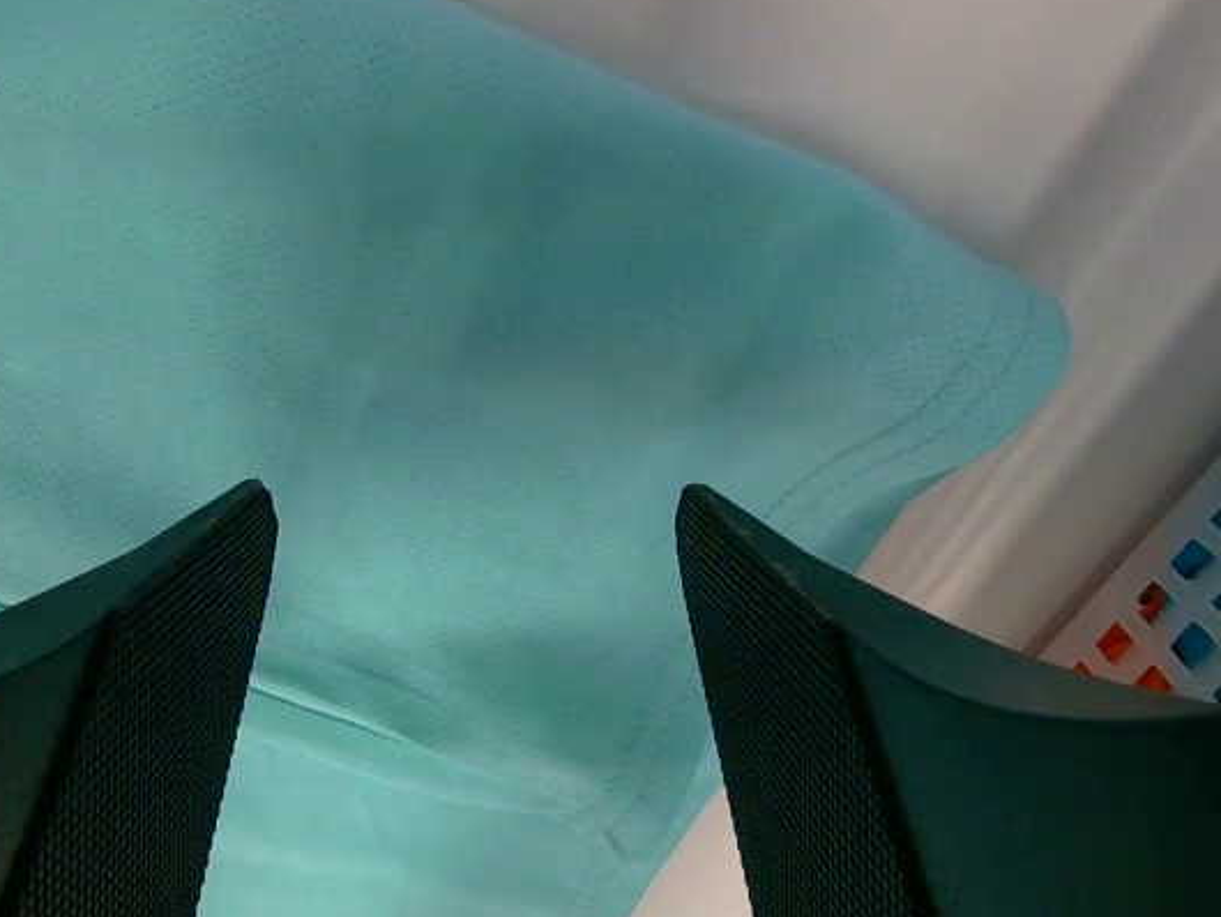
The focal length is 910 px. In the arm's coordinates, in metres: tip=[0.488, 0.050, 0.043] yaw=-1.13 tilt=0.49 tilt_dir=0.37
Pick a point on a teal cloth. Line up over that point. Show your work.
Teal cloth: at (148, 203)
Spot straight below the gripper: (467, 430)
Offset right in the picture ≈ -0.055 m
Offset up in the picture ≈ 0.043 m
Picture right, in the arm's axes = (cos(yaw), sin(yaw)) = (cos(-1.13), sin(-1.13)) = (0.427, -0.904)
Picture up, in the arm's axes = (-sin(yaw), cos(yaw)) = (0.904, 0.427)
Move = offset right × picture right + offset up × picture up = -0.055 × (0.427, -0.904) + 0.043 × (0.904, 0.427) = (0.015, 0.068) m
Target = tip + move = (0.488, 0.050) + (0.015, 0.068) = (0.503, 0.118) m
Length of the move = √(0.015² + 0.068²) = 0.070 m
Lined up already (within 0.02 m)? 0.070 ≥ 0.02, so no
